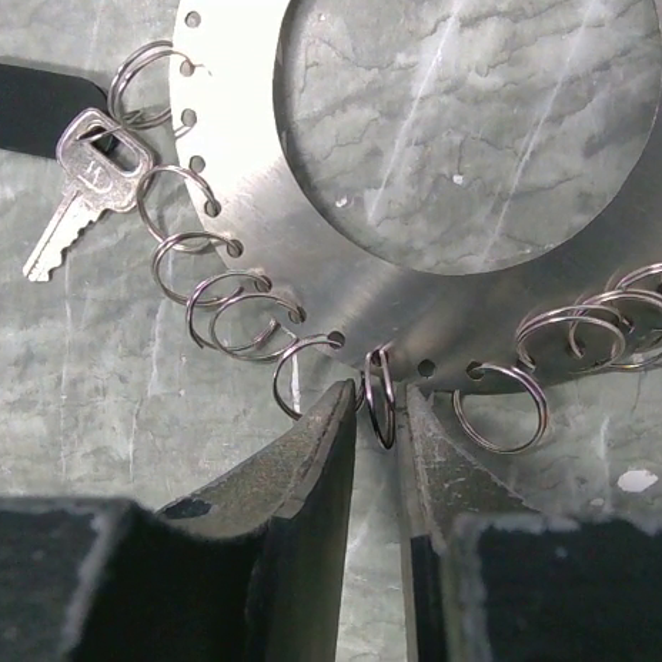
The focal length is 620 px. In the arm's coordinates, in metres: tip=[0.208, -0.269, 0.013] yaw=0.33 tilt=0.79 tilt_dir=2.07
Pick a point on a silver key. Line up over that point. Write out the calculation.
Silver key: pixel (102, 184)
Going straight down, the gripper lands at: (378, 392)
Offset right in the image: about -0.076 m
Offset up in the image: about 0.052 m
Image right, in the arm's axes = (cos(yaw), sin(yaw)) = (cos(0.33), sin(0.33)) = (0.946, 0.324)
Image up, in the arm's axes = (-sin(yaw), cos(yaw)) = (-0.324, 0.946)
Move = offset right * image right + offset up * image up = -0.076 * (0.946, 0.324) + 0.052 * (-0.324, 0.946) = (-0.089, 0.025) m
Target = tip + move = (0.208, -0.269) + (-0.089, 0.025) = (0.119, -0.244) m
Distance to move = sqrt((-0.089)^2 + 0.025^2) = 0.092 m
Already lined up (within 0.02 m)? 0.092 >= 0.02, so no
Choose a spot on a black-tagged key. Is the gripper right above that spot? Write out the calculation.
Black-tagged key: pixel (17, 104)
Going straight down, the gripper lands at: (378, 392)
Offset right in the image: about -0.098 m
Offset up in the image: about 0.073 m
Image right, in the arm's axes = (cos(yaw), sin(yaw)) = (cos(0.33), sin(0.33)) = (0.946, 0.324)
Image up, in the arm's axes = (-sin(yaw), cos(yaw)) = (-0.324, 0.946)
Move = offset right * image right + offset up * image up = -0.098 * (0.946, 0.324) + 0.073 * (-0.324, 0.946) = (-0.116, 0.037) m
Target = tip + move = (0.208, -0.269) + (-0.116, 0.037) = (0.092, -0.232) m
Distance to move = sqrt((-0.116)^2 + 0.037^2) = 0.122 m
Lined up (within 0.02 m)? 0.122 >= 0.02, so no
